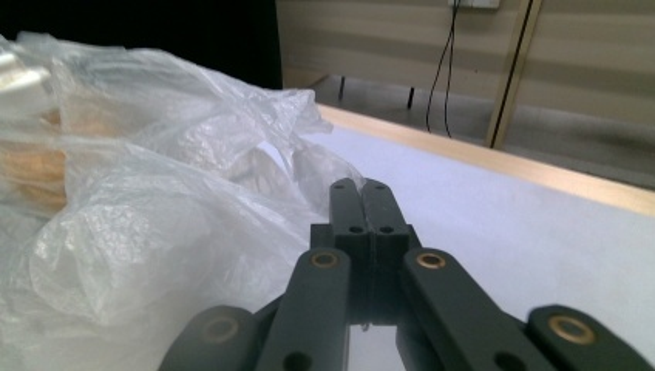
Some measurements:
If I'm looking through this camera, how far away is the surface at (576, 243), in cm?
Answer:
~26.1 centimetres.
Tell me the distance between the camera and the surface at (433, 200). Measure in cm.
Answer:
~31.4 centimetres.
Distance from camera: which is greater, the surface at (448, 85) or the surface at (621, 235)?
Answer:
The surface at (448, 85).
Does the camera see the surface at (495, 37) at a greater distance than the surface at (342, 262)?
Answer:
Yes.
